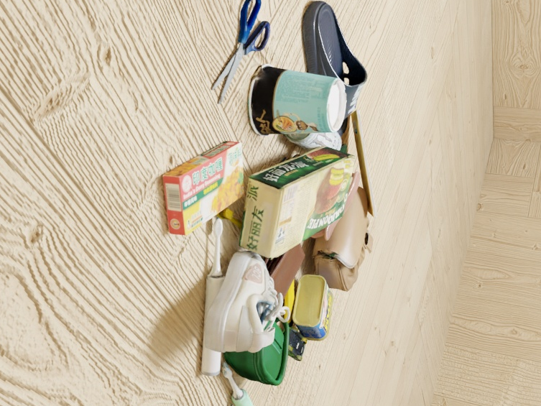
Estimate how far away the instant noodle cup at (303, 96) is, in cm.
97.4
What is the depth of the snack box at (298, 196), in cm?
101.7
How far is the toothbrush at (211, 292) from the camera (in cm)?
90.6
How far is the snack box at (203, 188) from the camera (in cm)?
84.9
